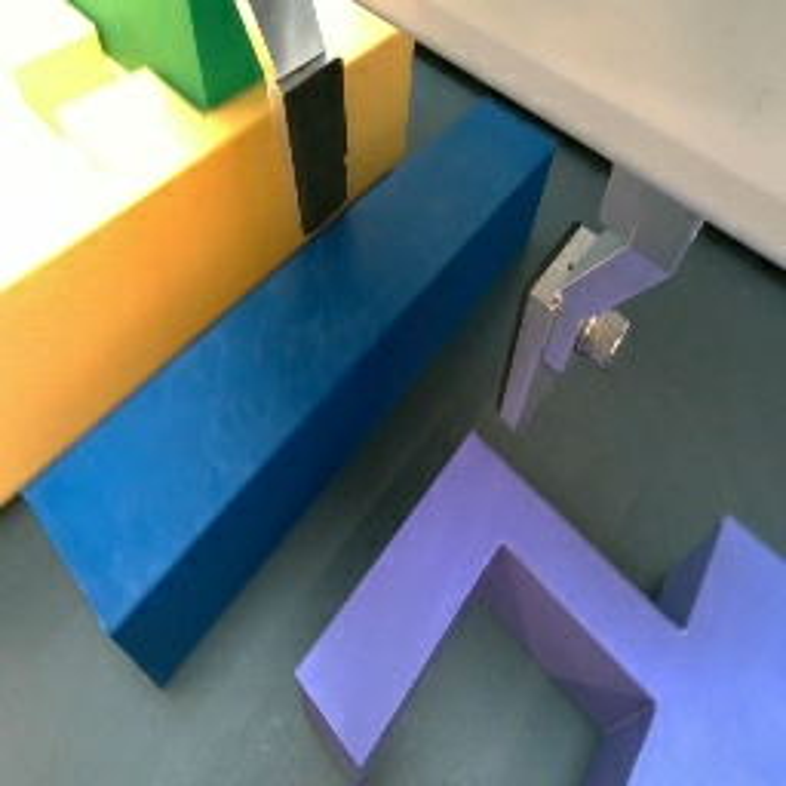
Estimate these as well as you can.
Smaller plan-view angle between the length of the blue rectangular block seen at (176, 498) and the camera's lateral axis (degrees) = 50 degrees
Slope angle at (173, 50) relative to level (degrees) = 89 degrees
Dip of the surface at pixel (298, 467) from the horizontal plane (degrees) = 89 degrees
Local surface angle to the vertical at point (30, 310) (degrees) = 0 degrees
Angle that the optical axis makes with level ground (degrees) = 52 degrees
